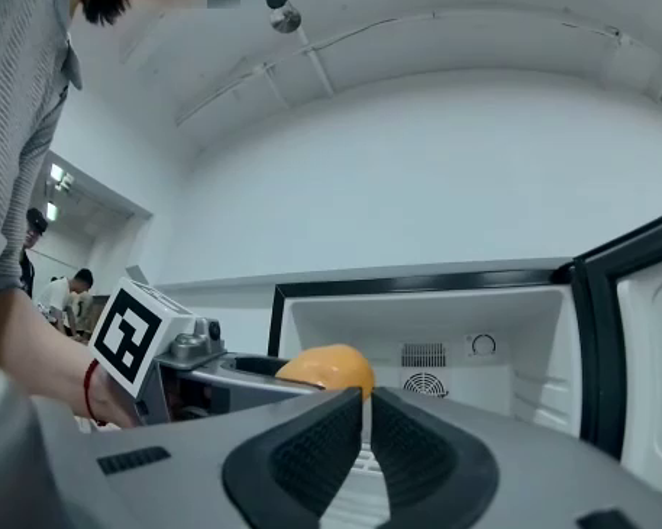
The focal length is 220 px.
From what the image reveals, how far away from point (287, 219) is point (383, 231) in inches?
25.42

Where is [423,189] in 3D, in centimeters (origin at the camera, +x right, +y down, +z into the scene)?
(47.4, -40.2, 105.5)

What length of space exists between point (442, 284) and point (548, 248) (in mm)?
915

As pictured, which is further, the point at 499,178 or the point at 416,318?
the point at 499,178

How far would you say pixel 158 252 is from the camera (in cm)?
223.6

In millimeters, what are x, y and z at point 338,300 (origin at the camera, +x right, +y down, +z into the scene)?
(9, 47, 283)

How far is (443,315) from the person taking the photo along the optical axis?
293mm

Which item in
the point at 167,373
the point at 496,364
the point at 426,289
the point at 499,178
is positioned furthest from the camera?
the point at 499,178

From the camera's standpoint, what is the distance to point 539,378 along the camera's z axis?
0.655 feet

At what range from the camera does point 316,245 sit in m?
1.218

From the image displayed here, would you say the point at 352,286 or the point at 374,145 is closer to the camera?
the point at 352,286

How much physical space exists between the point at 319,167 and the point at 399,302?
1434 mm

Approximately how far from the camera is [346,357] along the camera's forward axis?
173mm

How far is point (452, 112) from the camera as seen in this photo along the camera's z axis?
1182 mm

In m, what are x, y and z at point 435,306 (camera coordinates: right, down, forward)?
(0.135, 0.054, 0.261)

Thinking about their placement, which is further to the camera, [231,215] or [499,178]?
[231,215]

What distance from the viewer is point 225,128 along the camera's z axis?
8.321 feet

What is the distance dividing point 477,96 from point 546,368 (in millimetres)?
1819

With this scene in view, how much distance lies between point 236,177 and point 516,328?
2.284 m

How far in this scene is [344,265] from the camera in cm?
109.3

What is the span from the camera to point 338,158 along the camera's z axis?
1434 millimetres

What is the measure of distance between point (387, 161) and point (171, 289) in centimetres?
215.0

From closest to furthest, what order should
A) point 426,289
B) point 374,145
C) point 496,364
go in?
point 426,289 → point 496,364 → point 374,145
